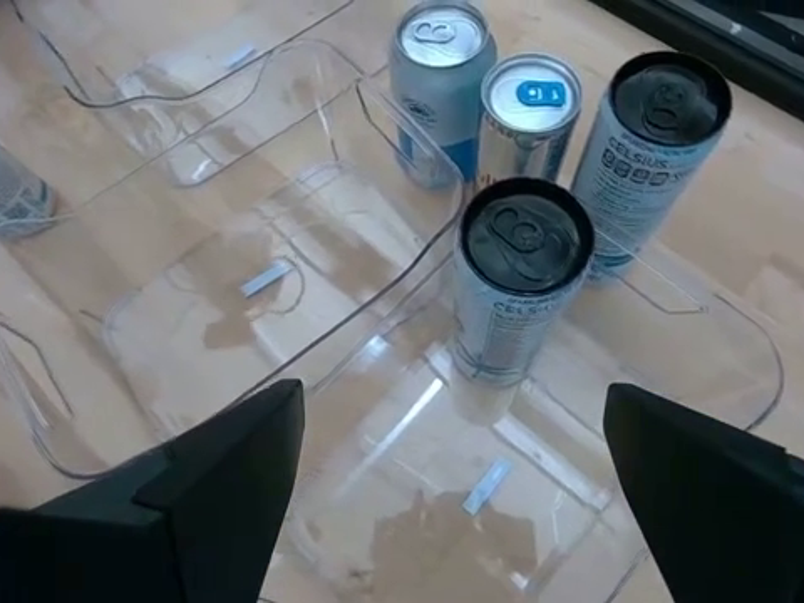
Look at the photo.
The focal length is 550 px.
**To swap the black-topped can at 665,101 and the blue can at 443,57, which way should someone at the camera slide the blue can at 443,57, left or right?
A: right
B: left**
A

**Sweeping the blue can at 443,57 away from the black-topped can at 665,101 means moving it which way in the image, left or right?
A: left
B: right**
A

